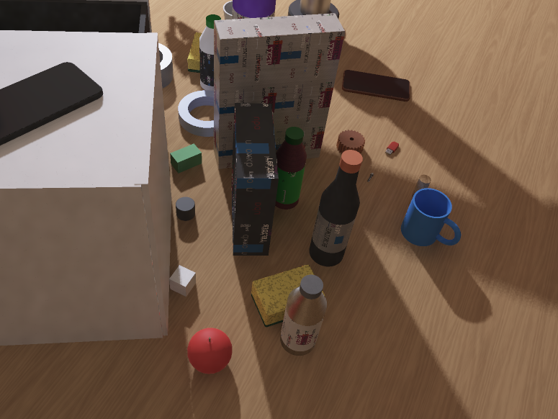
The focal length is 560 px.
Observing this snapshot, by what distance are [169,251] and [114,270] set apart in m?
0.233

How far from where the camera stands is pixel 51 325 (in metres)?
0.776

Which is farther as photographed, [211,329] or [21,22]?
[21,22]

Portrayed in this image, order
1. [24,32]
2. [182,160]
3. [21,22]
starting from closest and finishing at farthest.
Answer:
[24,32] < [21,22] < [182,160]

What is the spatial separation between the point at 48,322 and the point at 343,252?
463mm

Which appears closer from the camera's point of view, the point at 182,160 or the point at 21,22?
the point at 21,22

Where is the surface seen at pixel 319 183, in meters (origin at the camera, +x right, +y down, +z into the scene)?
(0.077, -0.049, 1.066)

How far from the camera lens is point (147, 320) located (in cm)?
79.3

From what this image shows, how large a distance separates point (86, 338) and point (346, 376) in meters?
0.383

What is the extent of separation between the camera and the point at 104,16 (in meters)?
0.859

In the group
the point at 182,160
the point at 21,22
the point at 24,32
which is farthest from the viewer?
the point at 182,160

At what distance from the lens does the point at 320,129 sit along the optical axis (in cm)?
105.0

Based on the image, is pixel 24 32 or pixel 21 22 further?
pixel 21 22

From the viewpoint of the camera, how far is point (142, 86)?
2.223ft

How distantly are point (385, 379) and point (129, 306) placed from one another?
1.261ft

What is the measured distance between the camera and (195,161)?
1057mm

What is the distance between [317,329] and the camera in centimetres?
79.2

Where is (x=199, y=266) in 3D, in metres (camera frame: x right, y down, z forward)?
(-0.130, 0.094, 0.924)

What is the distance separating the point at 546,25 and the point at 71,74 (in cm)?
132.5

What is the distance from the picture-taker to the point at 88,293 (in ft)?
2.374

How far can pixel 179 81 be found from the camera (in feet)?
4.006

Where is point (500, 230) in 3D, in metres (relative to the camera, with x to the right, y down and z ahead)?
(0.408, 0.039, 1.033)

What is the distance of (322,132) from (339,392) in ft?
1.570
